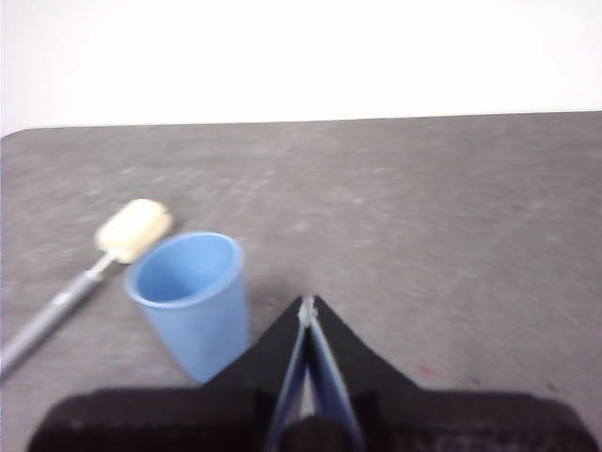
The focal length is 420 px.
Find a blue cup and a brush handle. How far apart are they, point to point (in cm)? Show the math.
Blue cup: at (186, 284), depth: about 36.5 cm
Brush handle: at (71, 296), depth: about 44.3 cm
Offset in the image plane: about 14.3 cm
Depth offset = 44.3 - 36.5 = 7.8 cm
Straight-line distance = sqrt(offset in the image plane^2 + depth offset^2) = sqrt(14.3^2 + 7.8^2) = 16.3 cm
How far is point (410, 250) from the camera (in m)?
0.454
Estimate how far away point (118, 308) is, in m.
0.440
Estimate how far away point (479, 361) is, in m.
0.336
